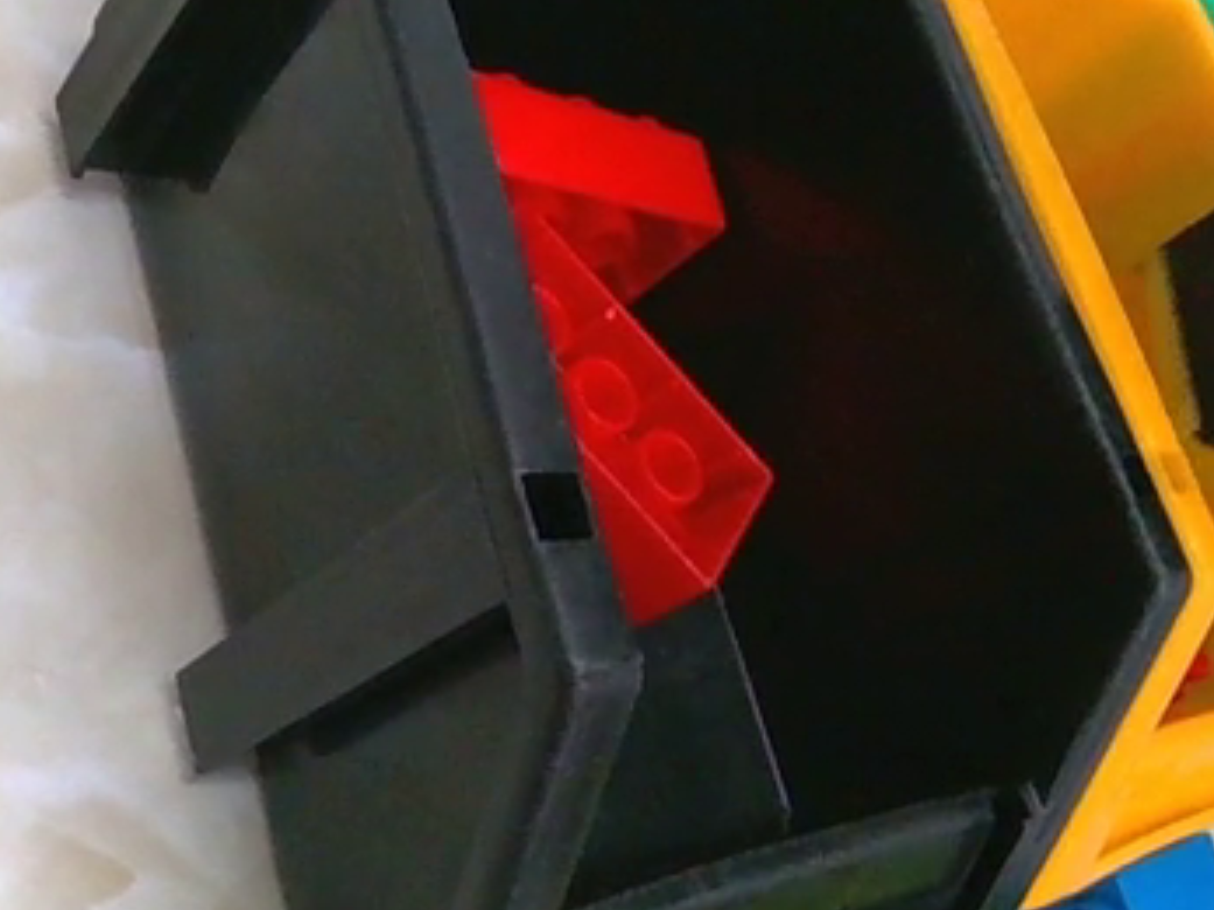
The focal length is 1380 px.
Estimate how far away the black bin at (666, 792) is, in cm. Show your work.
Physical size ≈ 13.0 cm
Opposite edges: (200, 492), (999, 145)
Size in the image = sqrt((999 - 200)^2 + (492 - 145)^2) = 871 px
Depth = focal length * physical size / size in the image = 1380 * 13.0 / 871 = 20.6 cm
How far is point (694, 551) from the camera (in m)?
0.21
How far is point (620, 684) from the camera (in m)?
0.12
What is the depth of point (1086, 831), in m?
0.21
